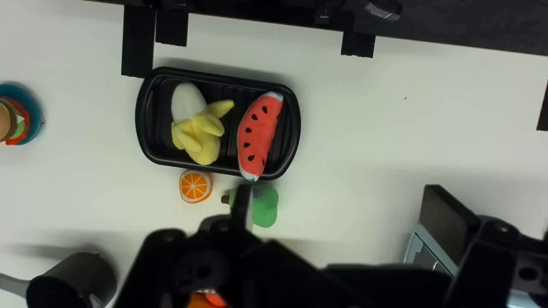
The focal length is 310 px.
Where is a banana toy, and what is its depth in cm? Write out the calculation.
Pixel: (199, 128)
Edges: (173, 117), (224, 132)
Apparent span = √((224 − 173)² + (132 − 117)²) = 53 px
Real span ≈ 8.0 cm
Depth = focal length × real span / apparent span = 310 × 8.0 / 53 = 46.8 cm
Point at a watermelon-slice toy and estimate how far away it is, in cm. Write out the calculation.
Pixel: (258, 134)
Edges: (244, 177), (266, 93)
Apparent span = √((266 − 244)² + (177 − 93)²) = 87 px
Real span ≈ 12.9 cm
Depth = focal length × real span / apparent span = 310 × 12.9 / 87 = 46.0 cm
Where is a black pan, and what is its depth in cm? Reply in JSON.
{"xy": [222, 81], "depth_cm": 47.5}
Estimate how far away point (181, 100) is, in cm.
46.3
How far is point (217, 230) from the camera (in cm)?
11.2
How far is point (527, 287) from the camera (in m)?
0.114
